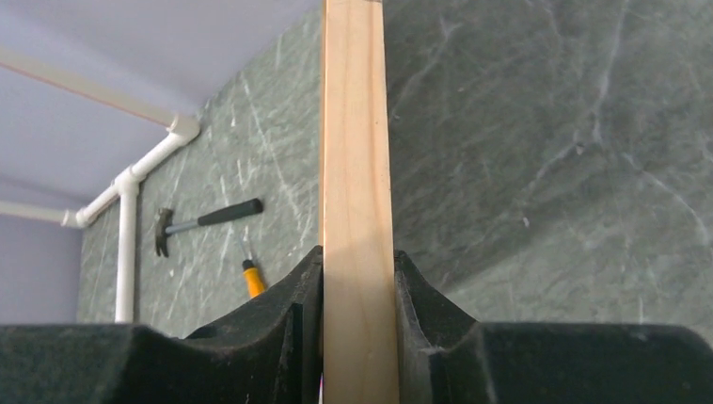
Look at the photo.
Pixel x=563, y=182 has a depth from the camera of 32.8 cm.
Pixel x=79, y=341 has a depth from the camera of 3.4 cm.
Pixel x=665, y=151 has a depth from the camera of 28.9 cm.
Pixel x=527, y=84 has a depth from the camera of 36.8 cm.
